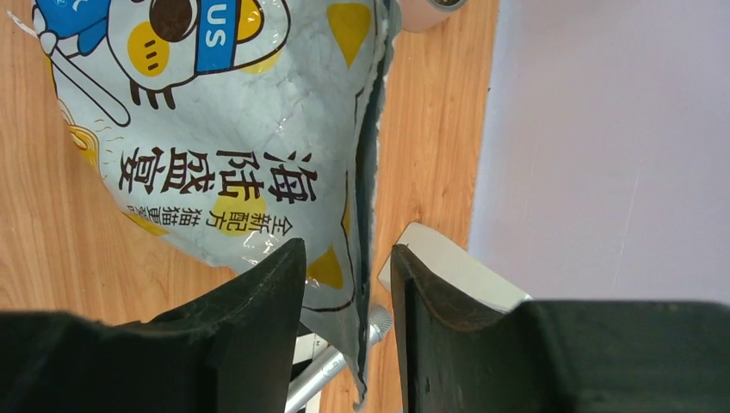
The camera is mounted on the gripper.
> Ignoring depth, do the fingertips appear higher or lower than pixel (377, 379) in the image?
Higher.
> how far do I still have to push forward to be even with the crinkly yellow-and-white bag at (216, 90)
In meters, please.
Roughly 0.057 m.
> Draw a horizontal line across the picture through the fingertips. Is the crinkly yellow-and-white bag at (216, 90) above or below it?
Above.
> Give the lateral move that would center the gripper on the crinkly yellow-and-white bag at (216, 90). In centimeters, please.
Left: 5.7 cm.
